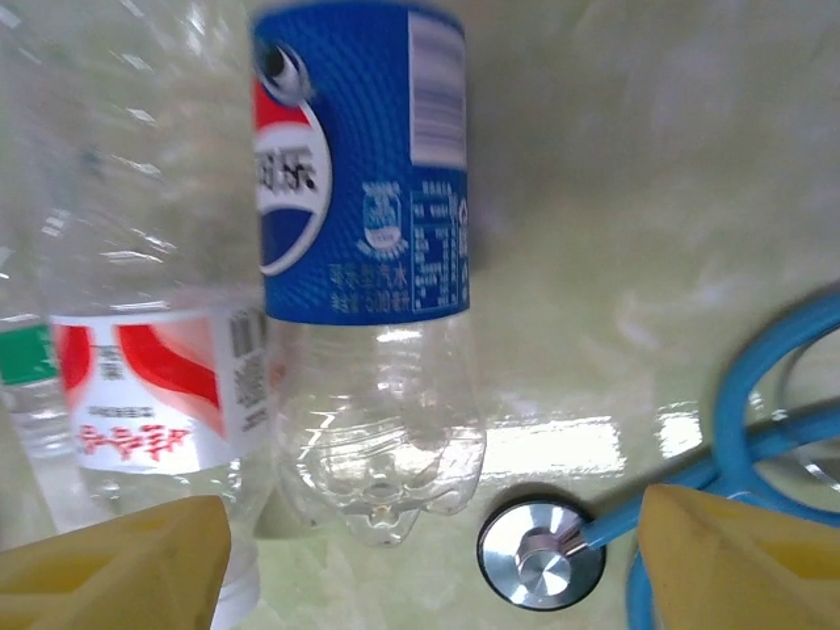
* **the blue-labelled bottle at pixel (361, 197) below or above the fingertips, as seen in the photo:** above
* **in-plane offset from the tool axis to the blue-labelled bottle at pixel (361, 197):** left by 2 centimeters, up by 5 centimeters
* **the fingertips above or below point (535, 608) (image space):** above
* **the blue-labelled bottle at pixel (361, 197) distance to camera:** 12 centimeters
